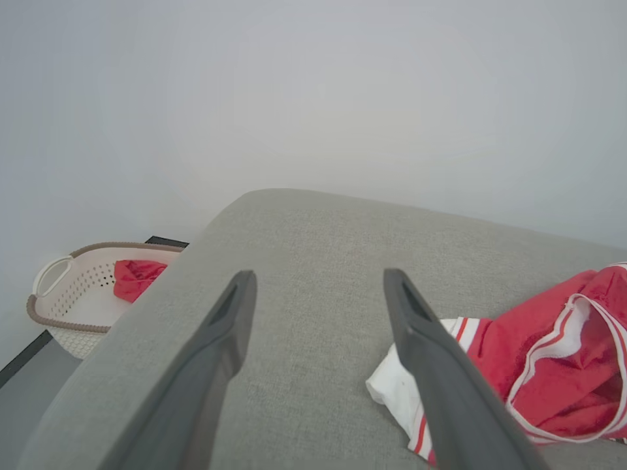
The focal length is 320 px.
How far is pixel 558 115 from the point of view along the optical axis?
1.879ft

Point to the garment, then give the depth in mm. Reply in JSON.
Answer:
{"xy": [626, 365], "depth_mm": 233}

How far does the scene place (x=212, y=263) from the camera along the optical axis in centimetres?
39.9

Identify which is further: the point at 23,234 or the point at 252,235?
the point at 23,234

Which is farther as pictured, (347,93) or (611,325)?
(347,93)

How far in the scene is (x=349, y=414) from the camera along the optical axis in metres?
0.25

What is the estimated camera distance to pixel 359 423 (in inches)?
9.52

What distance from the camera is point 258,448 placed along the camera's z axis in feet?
0.75

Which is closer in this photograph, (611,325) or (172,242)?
(611,325)

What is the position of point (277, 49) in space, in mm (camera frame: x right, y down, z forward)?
(-69, -355, 624)

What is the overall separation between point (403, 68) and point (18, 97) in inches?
26.65

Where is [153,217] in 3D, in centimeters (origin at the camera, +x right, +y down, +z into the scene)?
(-45.8, -5.1, 93.5)

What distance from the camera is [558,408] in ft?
0.74

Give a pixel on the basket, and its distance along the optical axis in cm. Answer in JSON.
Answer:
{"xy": [70, 287], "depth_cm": 69.9}

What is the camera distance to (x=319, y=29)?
59.0 cm

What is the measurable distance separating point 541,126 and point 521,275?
373mm

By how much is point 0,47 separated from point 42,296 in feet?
1.44

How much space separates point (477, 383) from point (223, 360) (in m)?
0.06

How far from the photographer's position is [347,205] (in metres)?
0.52
